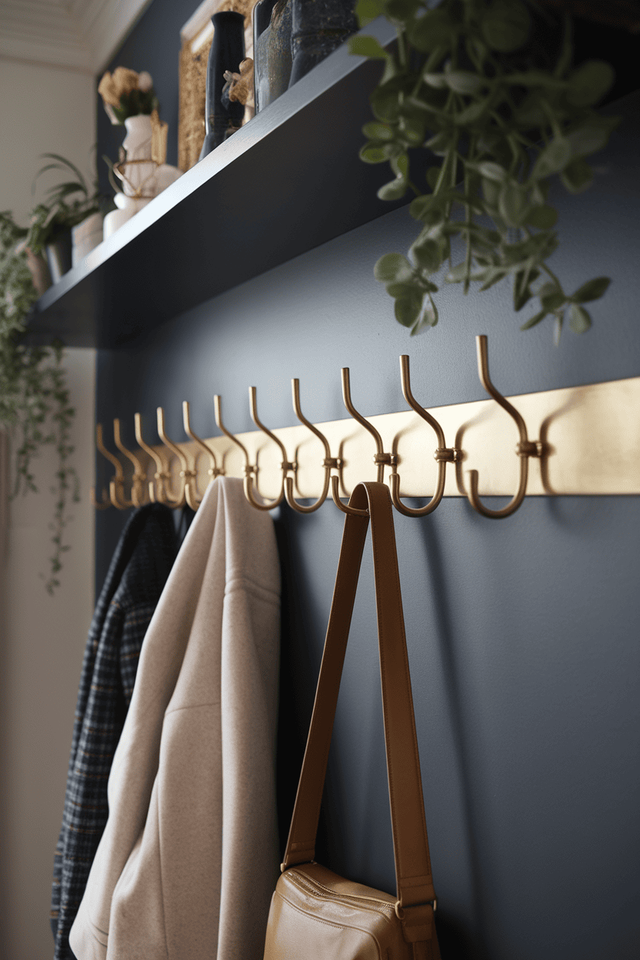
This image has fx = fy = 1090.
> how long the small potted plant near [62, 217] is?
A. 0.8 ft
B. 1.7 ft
A.
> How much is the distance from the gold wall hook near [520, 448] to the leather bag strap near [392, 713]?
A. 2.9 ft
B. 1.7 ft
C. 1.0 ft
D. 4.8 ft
C.
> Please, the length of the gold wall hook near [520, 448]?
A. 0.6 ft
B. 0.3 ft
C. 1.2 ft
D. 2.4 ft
A.
